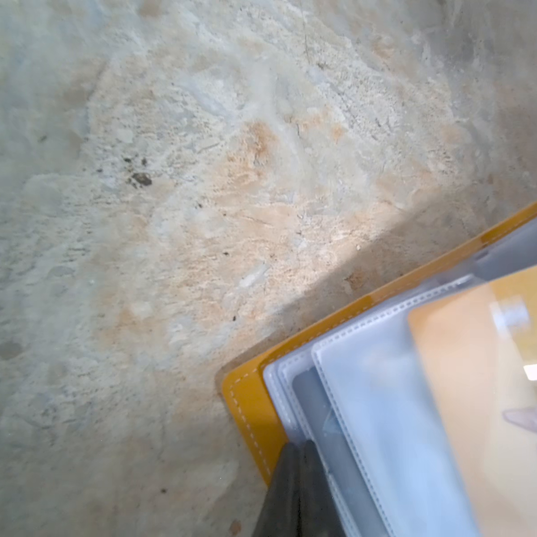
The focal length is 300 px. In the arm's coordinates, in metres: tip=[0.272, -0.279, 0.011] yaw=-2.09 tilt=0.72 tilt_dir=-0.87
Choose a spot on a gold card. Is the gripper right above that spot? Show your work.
Gold card: at (510, 372)
Where the gripper would land: (287, 451)
Error right in the image ~ 0.054 m
Error up in the image ~ 0.025 m
Image right, in the arm's axes = (cos(yaw), sin(yaw)) = (cos(-2.09), sin(-2.09)) = (-0.496, -0.868)
Image up, in the arm's axes = (-sin(yaw), cos(yaw)) = (0.868, -0.496)
Move = error right * image right + error up * image up = 0.054 * (-0.496, -0.868) + 0.025 * (0.868, -0.496) = (-0.005, -0.059) m
Target = tip + move = (0.272, -0.279) + (-0.005, -0.059) = (0.267, -0.338) m
Length of the move = sqrt((-0.005)**2 + (-0.059)**2) = 0.059 m
Lined up (within 0.02 m)? 0.059 >= 0.02, so no
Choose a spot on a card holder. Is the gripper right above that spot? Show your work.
Card holder: at (250, 404)
Where the gripper would land: (287, 451)
Error right in the image ~ -0.014 m
Error up in the image ~ 0.015 m
Image right, in the arm's axes = (cos(yaw), sin(yaw)) = (cos(-2.09), sin(-2.09)) = (-0.496, -0.868)
Image up, in the arm's axes = (-sin(yaw), cos(yaw)) = (0.868, -0.496)
Move = error right * image right + error up * image up = -0.014 * (-0.496, -0.868) + 0.015 * (0.868, -0.496) = (0.020, 0.005) m
Target = tip + move = (0.272, -0.279) + (0.020, 0.005) = (0.292, -0.274) m
Length of the move = sqrt(0.020**2 + 0.005**2) = 0.021 m
Lined up (within 0.02 m)? 0.021 >= 0.02, so no
